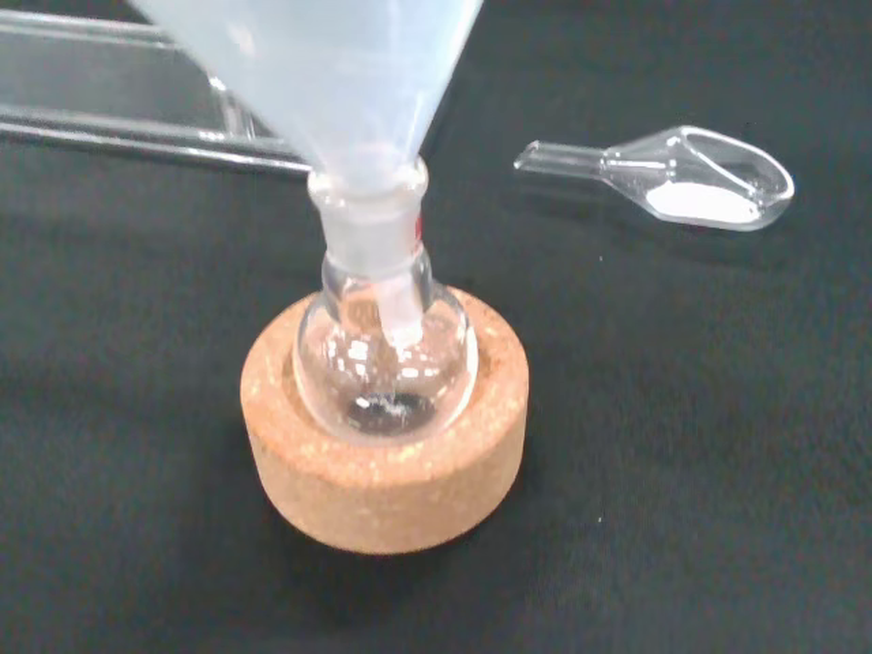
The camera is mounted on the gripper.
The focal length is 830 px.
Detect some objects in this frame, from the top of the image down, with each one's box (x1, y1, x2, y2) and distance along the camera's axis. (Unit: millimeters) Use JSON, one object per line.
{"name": "clear glass tray", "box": [0, 10, 309, 174], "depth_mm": 399}
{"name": "glass weighing scoop", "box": [514, 125, 794, 232], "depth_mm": 320}
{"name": "clear round-bottom flask", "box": [293, 159, 478, 444], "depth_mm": 205}
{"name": "white powder", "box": [646, 183, 760, 223], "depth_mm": 321}
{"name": "cork ring stand", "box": [241, 289, 529, 555], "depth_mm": 204}

